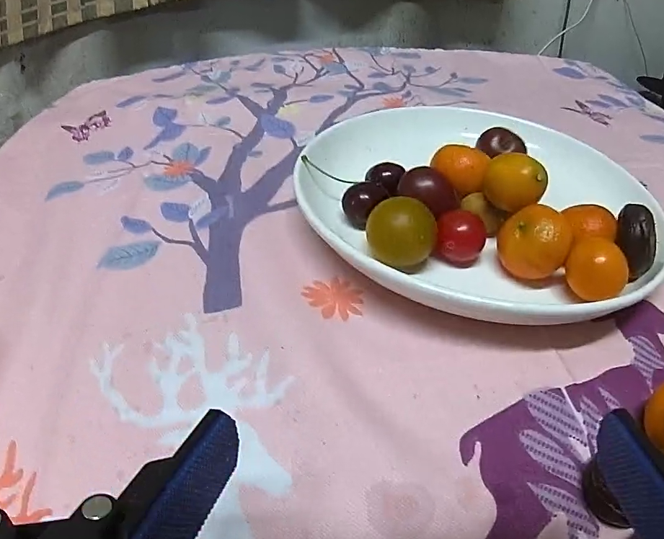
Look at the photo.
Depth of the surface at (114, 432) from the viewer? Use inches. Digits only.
6.9
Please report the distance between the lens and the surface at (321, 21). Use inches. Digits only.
38.3
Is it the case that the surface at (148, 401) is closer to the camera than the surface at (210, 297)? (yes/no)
yes
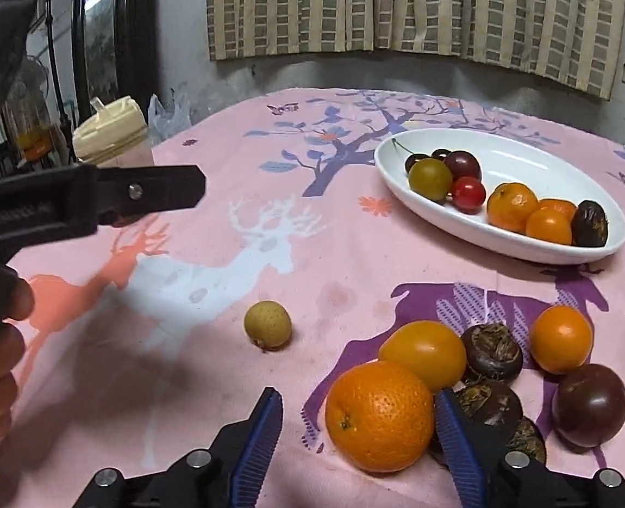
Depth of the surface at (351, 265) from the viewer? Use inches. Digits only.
8.9
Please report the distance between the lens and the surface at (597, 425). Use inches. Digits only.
3.6
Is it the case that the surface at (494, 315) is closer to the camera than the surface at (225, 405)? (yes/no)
no
